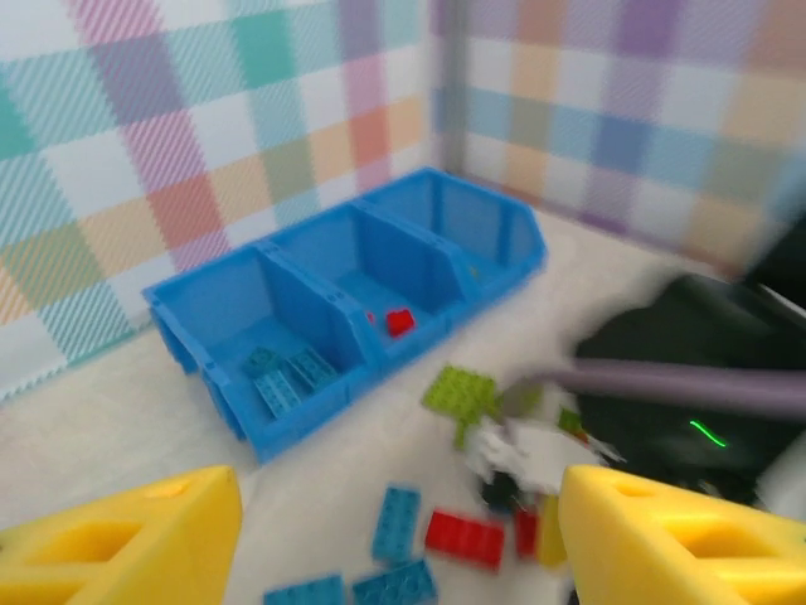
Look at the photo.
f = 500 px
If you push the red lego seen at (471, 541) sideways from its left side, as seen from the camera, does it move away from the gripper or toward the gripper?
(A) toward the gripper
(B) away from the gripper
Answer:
B
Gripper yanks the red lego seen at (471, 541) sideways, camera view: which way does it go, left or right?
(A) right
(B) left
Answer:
B
